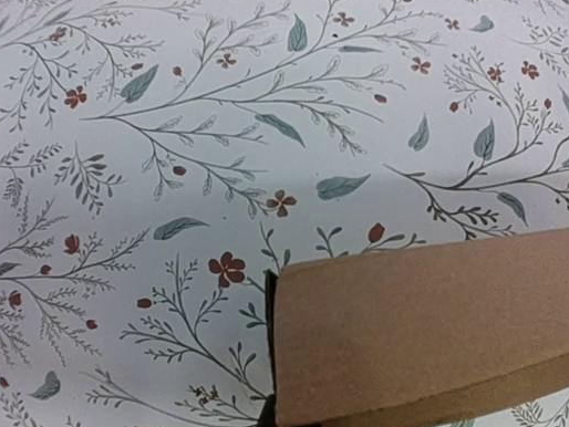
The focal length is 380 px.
Relative to the camera, the box near column 457, row 321 sits at a depth of 88 mm.
The segment joining the point at column 219, row 351 and the box near column 457, row 321 has a length of 134 mm.
The estimated depth of the point at column 174, row 270 from the camera is 198 mm.
In this image, the depth of the point at column 219, row 351 is roughly 187 mm.
Seen from the camera, the point at column 245, row 242 lies at a depth of 201 mm.
